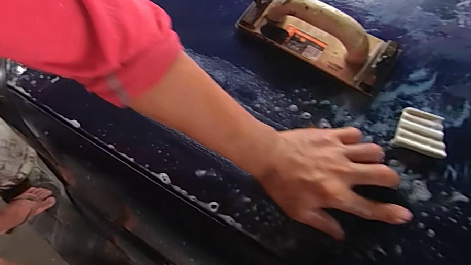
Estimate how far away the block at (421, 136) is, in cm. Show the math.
Opposite edges: (390, 141), (446, 156)
Physical span ≈ 7.2 cm
Apparent span = √((446 - 390)² + (156 - 141)²) = 58 px
Focal length ≈ 300 px
Depth = focal length × physical span / apparent span = 300 × 7.2 / 58 = 37.2 cm
